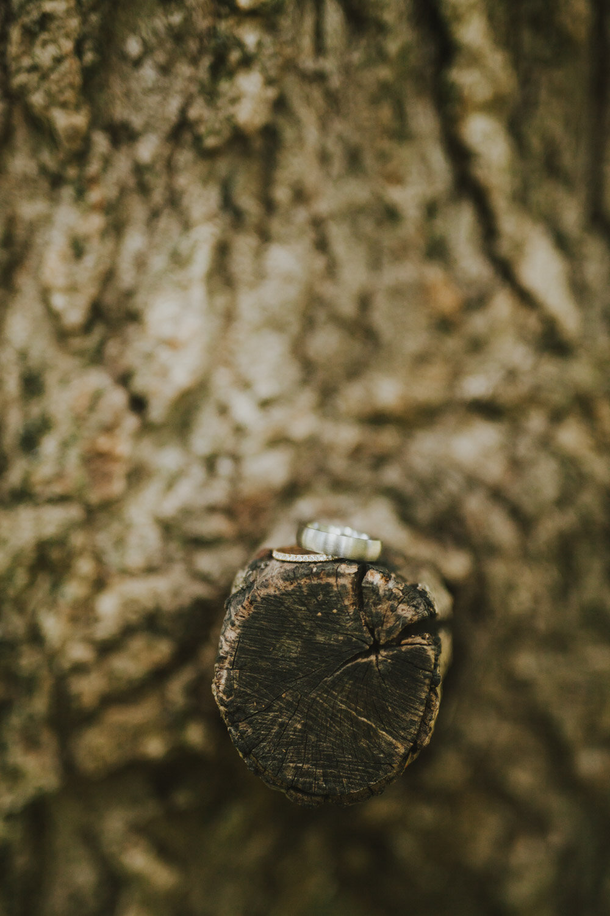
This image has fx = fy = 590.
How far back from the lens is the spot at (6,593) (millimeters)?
187 millimeters.

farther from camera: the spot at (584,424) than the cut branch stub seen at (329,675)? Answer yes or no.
Yes.

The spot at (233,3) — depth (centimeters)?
17.5 centimeters.

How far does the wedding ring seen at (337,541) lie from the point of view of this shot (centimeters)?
14.8 centimeters.

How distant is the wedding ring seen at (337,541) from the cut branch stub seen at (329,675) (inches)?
1.2 inches.

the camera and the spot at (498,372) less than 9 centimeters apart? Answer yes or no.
No.

